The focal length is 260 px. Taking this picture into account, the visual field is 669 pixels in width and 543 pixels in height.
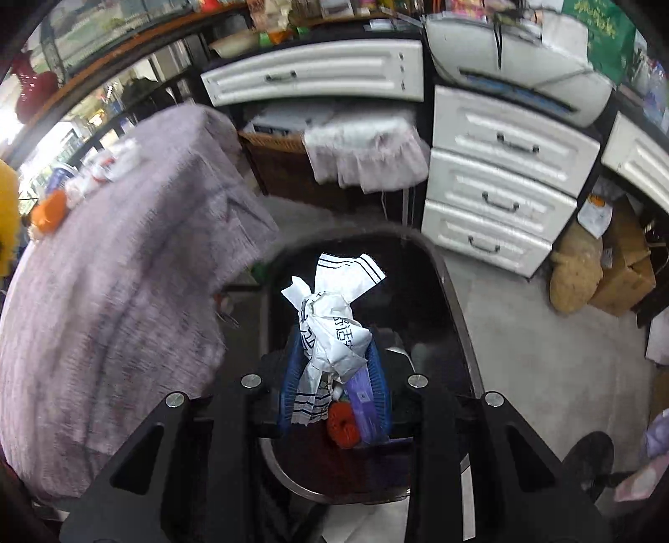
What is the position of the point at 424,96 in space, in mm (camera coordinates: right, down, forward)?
(207, -409, 476)

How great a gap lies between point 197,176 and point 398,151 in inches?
21.59

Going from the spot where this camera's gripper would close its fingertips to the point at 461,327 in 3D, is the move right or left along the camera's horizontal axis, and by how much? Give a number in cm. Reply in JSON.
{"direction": "right", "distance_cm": 12.1}

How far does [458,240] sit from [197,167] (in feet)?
2.52

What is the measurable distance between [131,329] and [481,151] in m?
0.70

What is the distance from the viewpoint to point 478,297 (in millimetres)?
772

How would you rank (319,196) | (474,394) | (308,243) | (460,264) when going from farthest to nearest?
(319,196) → (460,264) → (308,243) → (474,394)

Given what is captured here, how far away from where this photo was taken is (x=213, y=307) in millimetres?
207

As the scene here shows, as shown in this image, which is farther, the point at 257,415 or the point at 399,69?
the point at 399,69

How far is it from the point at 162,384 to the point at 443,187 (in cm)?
73.0

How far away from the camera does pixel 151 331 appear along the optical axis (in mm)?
130

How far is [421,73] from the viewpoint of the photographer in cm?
41.9

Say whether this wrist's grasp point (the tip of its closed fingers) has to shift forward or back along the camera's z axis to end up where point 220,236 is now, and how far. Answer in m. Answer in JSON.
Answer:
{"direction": "forward", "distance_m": 0.091}

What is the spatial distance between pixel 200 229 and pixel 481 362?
78.6cm

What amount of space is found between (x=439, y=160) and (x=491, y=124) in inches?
6.99

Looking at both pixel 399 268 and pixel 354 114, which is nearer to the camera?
pixel 399 268

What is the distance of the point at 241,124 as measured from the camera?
93.9 cm

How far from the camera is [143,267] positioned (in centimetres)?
13.0

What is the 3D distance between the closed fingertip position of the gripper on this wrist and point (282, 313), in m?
0.19

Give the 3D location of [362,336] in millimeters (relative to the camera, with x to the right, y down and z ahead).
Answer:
(11, 27, 103)

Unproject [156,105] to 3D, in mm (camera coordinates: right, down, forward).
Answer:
(-1014, -940, 957)

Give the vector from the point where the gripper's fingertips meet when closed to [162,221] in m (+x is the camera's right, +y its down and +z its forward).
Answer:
(-0.123, -0.071, 0.020)

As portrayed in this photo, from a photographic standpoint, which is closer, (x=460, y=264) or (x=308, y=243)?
(x=308, y=243)

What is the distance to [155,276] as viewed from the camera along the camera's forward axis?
0.14 metres

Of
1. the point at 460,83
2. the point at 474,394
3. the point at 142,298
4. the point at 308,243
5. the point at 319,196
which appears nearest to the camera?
the point at 142,298

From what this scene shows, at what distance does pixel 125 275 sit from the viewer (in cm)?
11.8

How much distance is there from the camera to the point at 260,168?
105.6 centimetres
